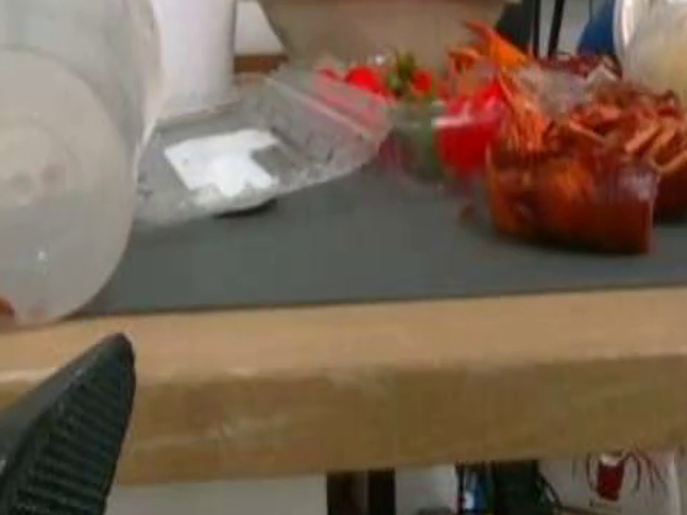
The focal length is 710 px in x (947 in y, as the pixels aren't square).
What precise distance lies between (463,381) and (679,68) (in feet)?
0.876

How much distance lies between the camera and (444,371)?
0.553 ft

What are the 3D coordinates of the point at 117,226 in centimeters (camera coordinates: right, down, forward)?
(-6.0, -0.6, 19.2)

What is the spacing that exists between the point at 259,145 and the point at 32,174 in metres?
0.182

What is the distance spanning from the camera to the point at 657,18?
1.265 feet

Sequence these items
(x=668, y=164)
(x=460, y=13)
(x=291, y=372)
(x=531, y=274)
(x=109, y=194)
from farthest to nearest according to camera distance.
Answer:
1. (x=460, y=13)
2. (x=668, y=164)
3. (x=531, y=274)
4. (x=109, y=194)
5. (x=291, y=372)

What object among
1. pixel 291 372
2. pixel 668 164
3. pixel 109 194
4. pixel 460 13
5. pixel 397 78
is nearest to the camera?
pixel 291 372

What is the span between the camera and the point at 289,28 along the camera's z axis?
48.6 centimetres

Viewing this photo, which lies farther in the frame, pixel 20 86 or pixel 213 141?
pixel 213 141

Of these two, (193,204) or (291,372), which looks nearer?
(291,372)

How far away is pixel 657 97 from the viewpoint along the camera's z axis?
326mm

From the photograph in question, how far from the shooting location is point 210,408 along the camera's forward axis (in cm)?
16.8

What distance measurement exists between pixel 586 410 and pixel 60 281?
0.138 m

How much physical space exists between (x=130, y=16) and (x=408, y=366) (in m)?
0.160

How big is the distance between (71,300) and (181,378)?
0.045 meters

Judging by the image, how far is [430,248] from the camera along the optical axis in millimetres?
238

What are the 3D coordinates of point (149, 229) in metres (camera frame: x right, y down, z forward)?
(-0.070, -0.007, 0.261)

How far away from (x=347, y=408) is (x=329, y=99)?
0.196 meters

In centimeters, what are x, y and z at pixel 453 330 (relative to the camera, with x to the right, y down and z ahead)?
(2.9, 1.5, 18.2)

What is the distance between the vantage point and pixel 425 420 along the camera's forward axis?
0.170 metres

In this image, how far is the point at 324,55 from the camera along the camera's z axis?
0.485 metres

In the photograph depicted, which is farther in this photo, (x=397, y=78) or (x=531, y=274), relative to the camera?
(x=397, y=78)

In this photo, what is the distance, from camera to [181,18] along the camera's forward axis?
446 mm
